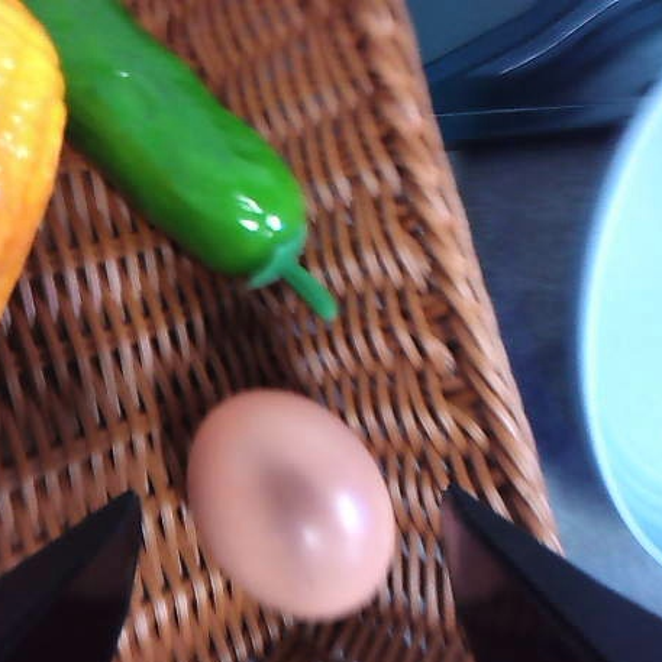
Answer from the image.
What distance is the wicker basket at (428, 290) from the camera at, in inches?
6.3 in
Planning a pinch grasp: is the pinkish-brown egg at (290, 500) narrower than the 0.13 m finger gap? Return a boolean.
True
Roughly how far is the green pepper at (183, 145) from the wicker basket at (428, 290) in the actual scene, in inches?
2.6 in
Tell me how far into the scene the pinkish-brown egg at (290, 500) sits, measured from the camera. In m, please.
0.144 m
